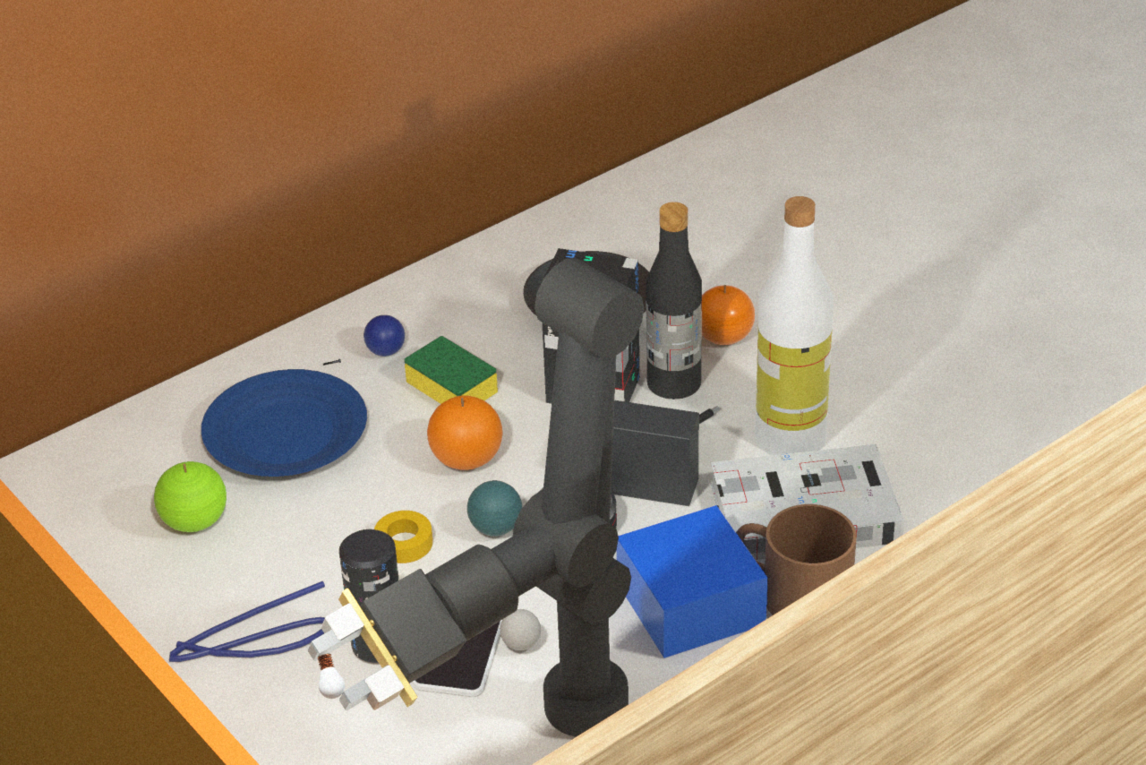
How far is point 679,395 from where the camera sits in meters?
2.45

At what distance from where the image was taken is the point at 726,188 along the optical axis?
9.078 feet

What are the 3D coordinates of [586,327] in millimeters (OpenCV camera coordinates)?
(11, -44, 1791)

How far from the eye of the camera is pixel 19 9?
2281mm

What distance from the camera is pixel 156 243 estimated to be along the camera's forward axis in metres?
2.54

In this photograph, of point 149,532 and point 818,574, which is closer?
point 818,574

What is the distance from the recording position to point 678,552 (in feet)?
7.13

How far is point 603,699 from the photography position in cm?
206.9

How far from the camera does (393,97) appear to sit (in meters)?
2.66

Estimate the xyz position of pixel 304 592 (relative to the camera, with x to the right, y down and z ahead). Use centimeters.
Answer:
(-26.7, 20.9, 223.2)

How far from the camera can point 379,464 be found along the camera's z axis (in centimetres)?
238.6

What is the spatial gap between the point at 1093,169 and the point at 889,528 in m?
0.74

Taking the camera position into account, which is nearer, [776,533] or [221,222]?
[776,533]

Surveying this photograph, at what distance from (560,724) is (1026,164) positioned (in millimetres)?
1089

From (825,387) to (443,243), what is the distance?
27.01 inches

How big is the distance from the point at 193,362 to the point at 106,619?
82.9cm

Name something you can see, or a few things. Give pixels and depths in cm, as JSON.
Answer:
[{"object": "mug", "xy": [803, 545], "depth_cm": 222.2}]

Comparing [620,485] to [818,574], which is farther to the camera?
[620,485]
